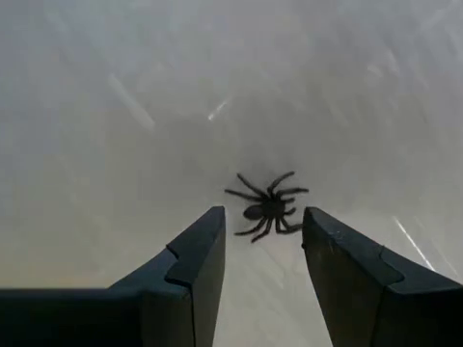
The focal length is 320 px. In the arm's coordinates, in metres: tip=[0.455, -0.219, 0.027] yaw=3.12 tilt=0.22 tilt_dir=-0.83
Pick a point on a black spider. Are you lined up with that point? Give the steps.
Black spider: at (268, 211)
Going straight down, the gripper lands at: (275, 208)
Offset right in the picture ≈ -0.003 m
Offset up in the picture ≈ -0.002 m
Picture right, in the arm's axes = (cos(yaw), sin(yaw)) = (cos(3.12), sin(3.12)) = (-1.000, 0.022)
Picture up, in the arm's axes = (-sin(yaw), cos(yaw)) = (-0.022, -1.000)
Move = offset right · picture right + offset up · picture up = -0.003 · (-1.000, 0.022) + (-0.002) · (-0.022, -1.000) = (0.003, 0.002) m
New position = tip + move = (0.455, -0.219) + (0.003, 0.002) = (0.458, -0.217) m
Distance to move = √(0.003² + 0.002²) = 0.004 m
Lined up (within 0.02 m)? 0.004 < 0.02, so yes
